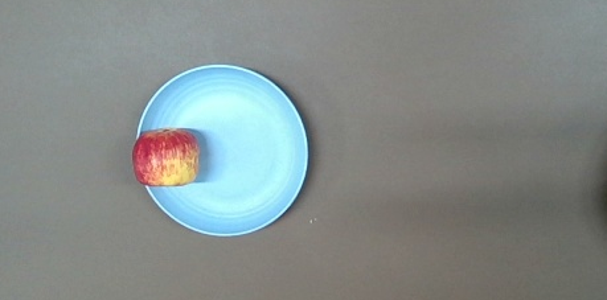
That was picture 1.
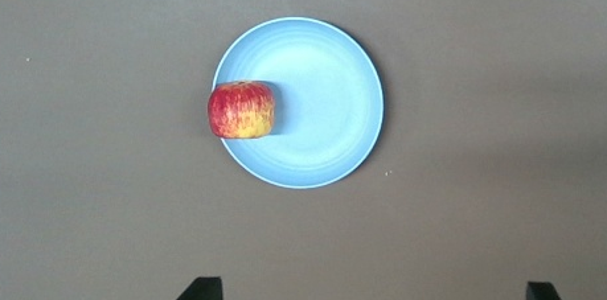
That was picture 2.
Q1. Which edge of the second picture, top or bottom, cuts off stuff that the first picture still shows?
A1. top

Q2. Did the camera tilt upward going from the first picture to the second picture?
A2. no

